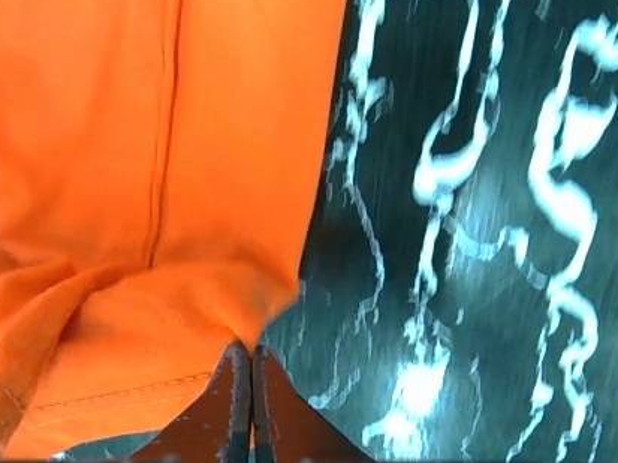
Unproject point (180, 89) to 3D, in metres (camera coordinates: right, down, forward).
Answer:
(-0.049, -0.053, 0.222)

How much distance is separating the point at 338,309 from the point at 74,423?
110 mm

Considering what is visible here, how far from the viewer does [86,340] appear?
0.177 m

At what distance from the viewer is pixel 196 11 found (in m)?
0.219

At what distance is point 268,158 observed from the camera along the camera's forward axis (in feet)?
0.728

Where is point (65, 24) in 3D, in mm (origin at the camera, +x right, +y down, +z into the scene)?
(-92, -78, 220)

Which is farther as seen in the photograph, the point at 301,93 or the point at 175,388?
the point at 301,93

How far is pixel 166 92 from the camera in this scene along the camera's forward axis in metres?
0.221

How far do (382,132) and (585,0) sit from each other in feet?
0.253

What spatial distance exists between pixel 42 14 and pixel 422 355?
196 millimetres

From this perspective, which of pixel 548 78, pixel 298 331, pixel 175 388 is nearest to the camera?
pixel 175 388

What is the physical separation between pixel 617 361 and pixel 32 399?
0.202 meters

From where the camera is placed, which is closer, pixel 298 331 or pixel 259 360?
pixel 259 360

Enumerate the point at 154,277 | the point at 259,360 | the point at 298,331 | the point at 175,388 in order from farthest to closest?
the point at 298,331 > the point at 154,277 > the point at 175,388 > the point at 259,360

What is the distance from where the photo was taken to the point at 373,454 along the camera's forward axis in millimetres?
240

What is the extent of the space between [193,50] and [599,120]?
0.145 metres

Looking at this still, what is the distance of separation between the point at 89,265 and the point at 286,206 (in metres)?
0.080

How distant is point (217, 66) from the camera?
8.68 inches

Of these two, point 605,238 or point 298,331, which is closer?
point 605,238

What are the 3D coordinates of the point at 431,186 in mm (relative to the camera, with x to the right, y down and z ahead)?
(45, -16, 224)

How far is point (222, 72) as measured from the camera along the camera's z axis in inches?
8.68

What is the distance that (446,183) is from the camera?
8.76 inches

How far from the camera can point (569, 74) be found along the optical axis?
21.2cm
